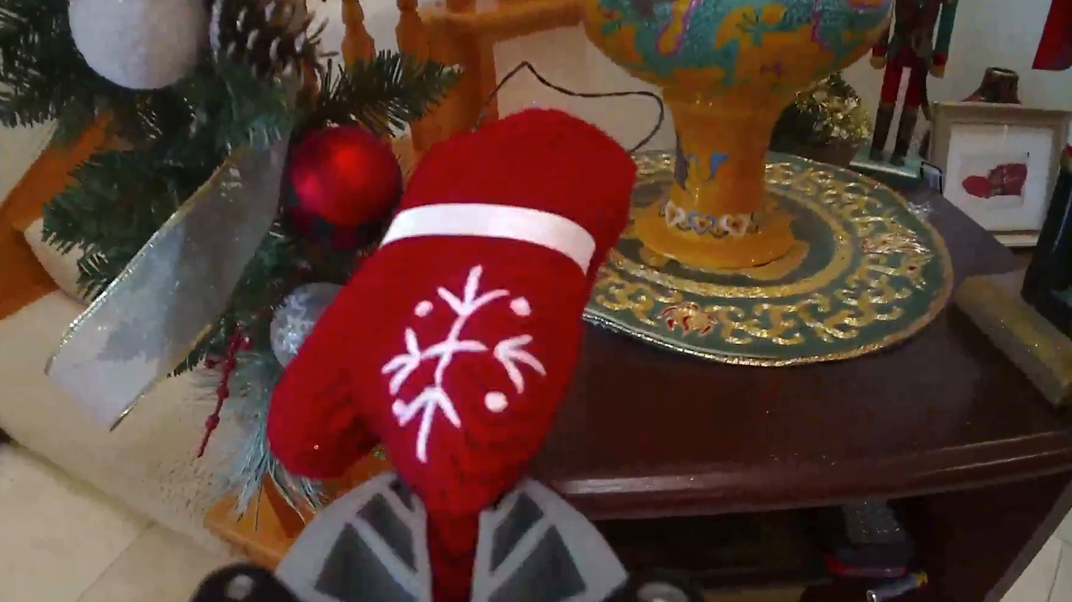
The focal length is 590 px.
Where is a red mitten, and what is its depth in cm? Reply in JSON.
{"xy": [445, 354], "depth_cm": 10.3}
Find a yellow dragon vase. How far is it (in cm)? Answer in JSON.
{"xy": [742, 6], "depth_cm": 21.8}
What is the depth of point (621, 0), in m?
0.249
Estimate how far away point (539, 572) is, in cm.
8.7
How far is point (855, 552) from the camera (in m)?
0.324
